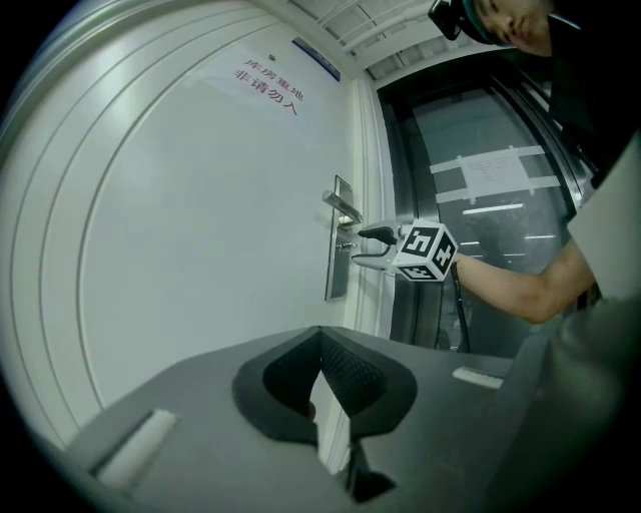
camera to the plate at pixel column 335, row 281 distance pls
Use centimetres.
36.0
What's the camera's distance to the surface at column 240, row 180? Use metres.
0.223
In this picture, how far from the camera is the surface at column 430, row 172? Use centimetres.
65.4
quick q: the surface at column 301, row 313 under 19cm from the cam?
No
